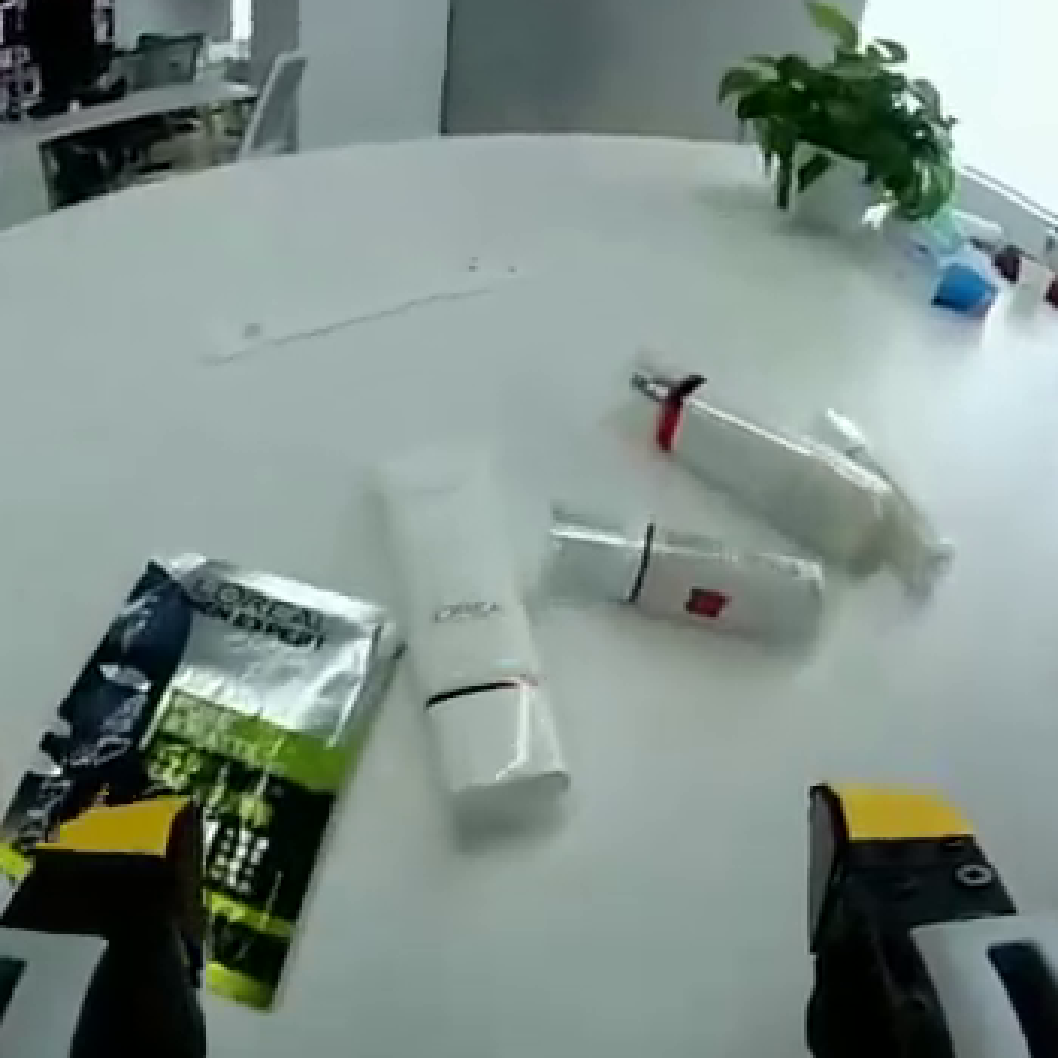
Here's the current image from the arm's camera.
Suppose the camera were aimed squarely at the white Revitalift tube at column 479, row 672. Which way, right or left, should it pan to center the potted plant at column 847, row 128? right
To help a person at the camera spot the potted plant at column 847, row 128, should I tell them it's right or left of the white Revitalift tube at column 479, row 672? right
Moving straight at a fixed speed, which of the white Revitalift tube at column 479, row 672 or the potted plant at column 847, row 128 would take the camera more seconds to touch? the potted plant
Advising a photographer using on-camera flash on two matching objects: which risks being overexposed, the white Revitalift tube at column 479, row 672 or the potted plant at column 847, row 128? the white Revitalift tube
